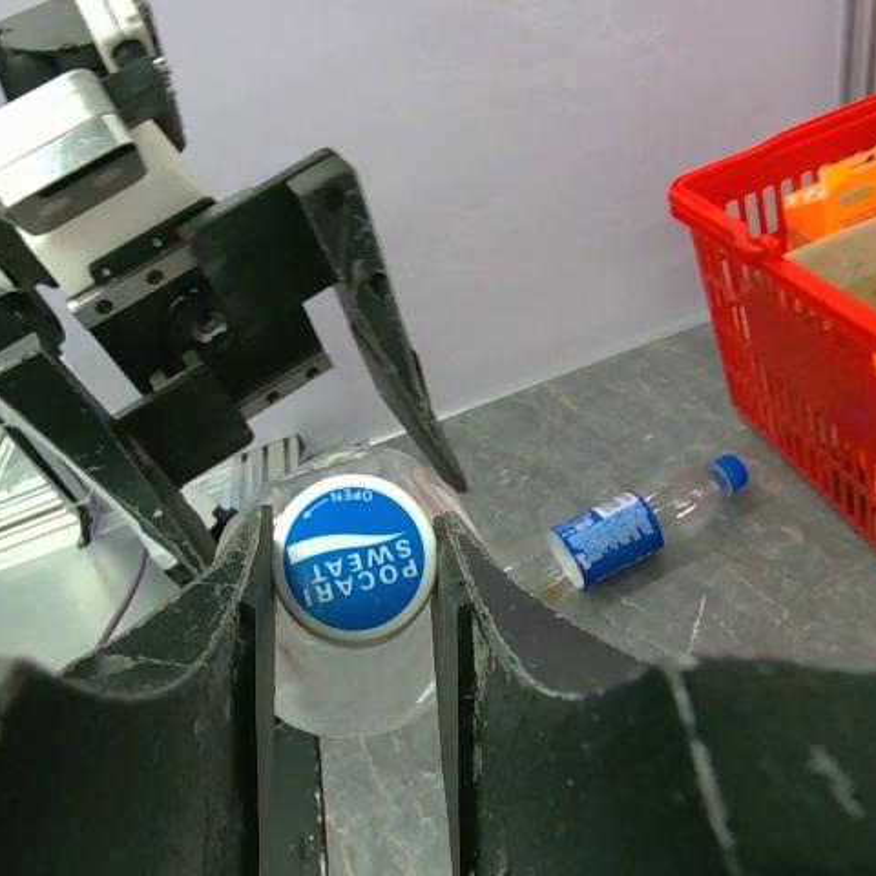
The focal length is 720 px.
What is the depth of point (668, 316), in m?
0.90
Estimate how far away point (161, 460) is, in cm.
28.4
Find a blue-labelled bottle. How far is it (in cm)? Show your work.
Pixel: (617, 533)
Endpoints: (616, 497), (646, 557)
Size in pixels = sqrt((646 - 616)^2 + (557 - 497)^2) = 67 px
Actual size ≈ 5.5 cm
Depth = focal length * actual size / size in pixels = 720 * 5.5 / 67 = 59.1 cm
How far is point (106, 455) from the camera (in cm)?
24.5
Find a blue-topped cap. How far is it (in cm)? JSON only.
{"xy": [369, 564], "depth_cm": 11.1}
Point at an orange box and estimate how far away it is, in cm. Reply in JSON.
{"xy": [869, 183], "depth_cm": 54.4}
